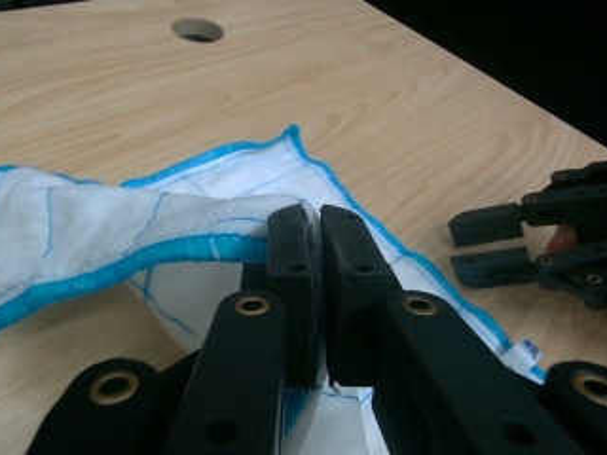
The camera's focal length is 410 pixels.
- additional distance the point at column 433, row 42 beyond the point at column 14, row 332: 35.4 cm
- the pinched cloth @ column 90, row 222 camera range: 15.1 cm
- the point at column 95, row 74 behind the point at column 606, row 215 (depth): 5.7 cm
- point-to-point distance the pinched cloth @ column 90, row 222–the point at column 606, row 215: 27.2 cm
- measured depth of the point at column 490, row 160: 35.9 cm
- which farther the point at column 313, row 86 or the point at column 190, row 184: The point at column 313, row 86
